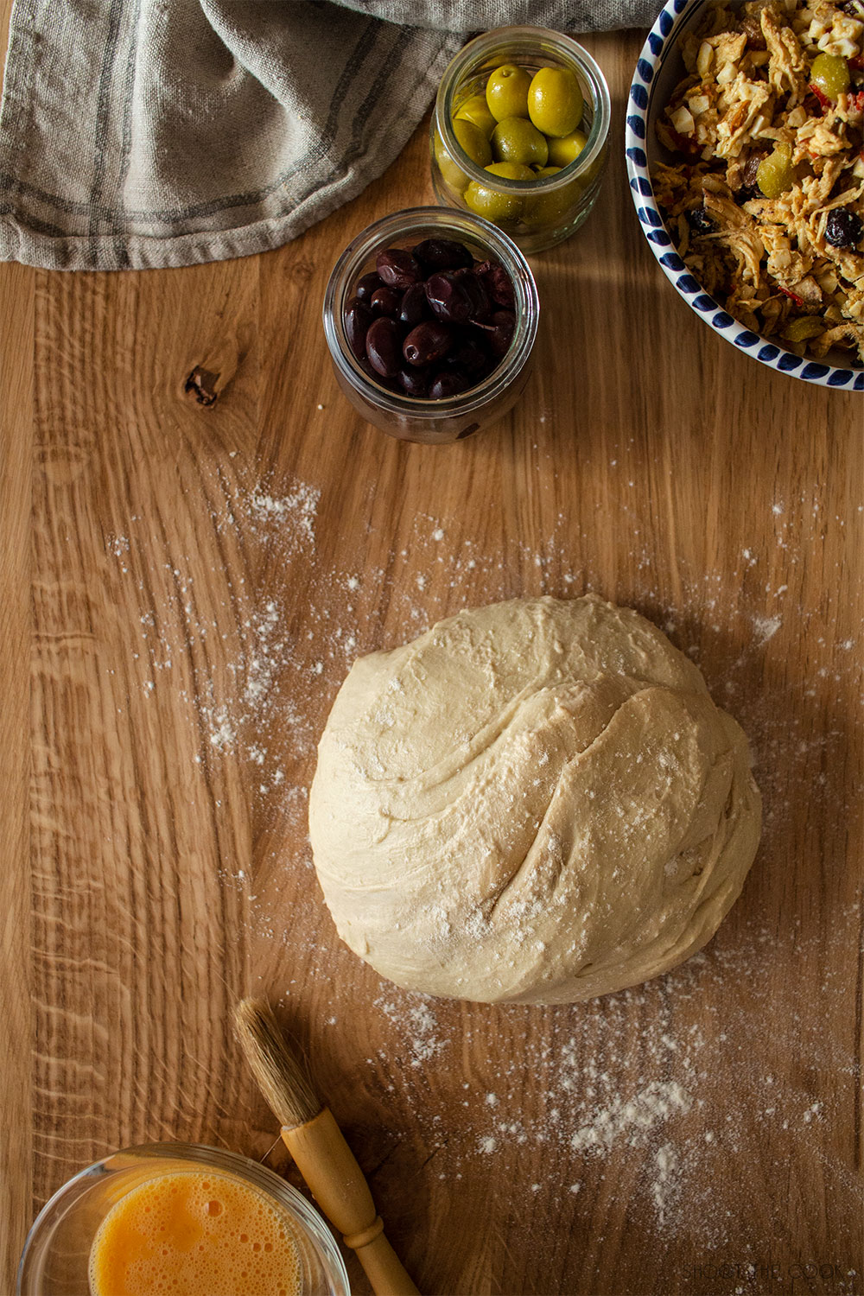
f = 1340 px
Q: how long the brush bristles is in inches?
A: 2
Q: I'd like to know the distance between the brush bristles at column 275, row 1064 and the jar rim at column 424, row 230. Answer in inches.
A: 13
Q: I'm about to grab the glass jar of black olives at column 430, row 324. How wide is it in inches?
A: 3
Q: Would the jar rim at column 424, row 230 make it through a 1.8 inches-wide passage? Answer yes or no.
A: No
